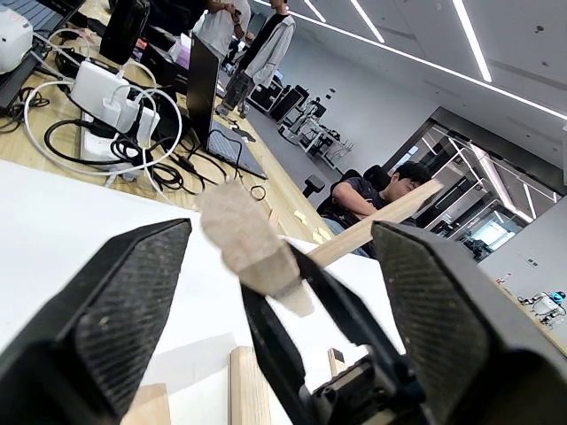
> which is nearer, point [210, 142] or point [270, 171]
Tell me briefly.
Point [210, 142] is nearer the lens.
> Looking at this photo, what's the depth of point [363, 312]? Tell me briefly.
Its depth is about 4.8 inches.
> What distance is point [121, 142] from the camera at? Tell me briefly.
Roughly 16.4 inches from the viewpoint.
